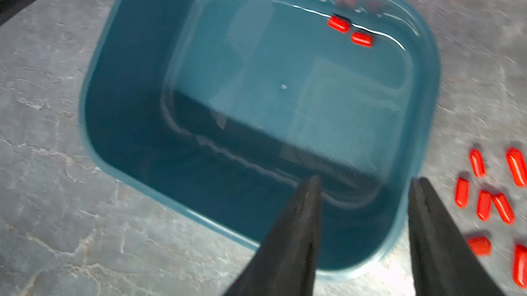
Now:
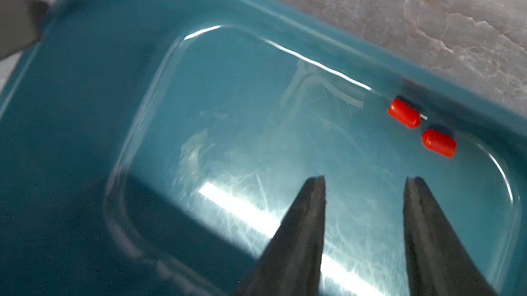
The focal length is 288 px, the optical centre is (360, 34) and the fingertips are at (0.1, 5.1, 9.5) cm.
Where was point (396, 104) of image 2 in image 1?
[333, 19]
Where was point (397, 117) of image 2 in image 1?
[334, 27]
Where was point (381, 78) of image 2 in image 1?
[322, 2]
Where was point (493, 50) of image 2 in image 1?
out of view
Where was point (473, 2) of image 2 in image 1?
out of view
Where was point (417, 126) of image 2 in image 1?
[347, 30]
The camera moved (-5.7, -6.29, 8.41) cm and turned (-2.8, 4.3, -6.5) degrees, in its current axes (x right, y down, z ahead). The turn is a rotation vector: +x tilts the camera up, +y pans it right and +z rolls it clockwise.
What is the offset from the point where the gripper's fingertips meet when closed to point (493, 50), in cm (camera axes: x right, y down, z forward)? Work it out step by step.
Same point in image 1: out of view, so can't triangulate
Depth by eye ≈ 16.8 cm
Right of the camera = (x − centre x) × depth ÷ focal length = (493 − 360) × 16.8 ÷ 288 = 7.8 cm
Down from the camera = (y − centre y) × depth ÷ focal length = (50 − 34) × 16.8 ÷ 288 = 0.9 cm
Offset = (right, down, depth) − fingertips = (7.8, 0.9, 16.8) − (0.1, 5.1, 9.5) = (7.7, -4.2, 7.3) cm
Between the fingers? no
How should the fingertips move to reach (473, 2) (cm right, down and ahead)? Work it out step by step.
Same point in image 1: out of view, so can't triangulate
Depth by eye ≈ 17.2 cm
Right of the camera = (x − centre x) × depth ÷ focal length = (473 − 360) × 17.2 ÷ 288 = 6.7 cm
Down from the camera = (y − centre y) × depth ÷ focal length = (2 − 34) × 17.2 ÷ 288 = -1.9 cm
Offset = (right, down, depth) − fingertips = (6.7, -1.9, 17.2) − (0.1, 5.1, 9.5) = (6.6, -7.0, 7.7) cm
Between the fingers? no
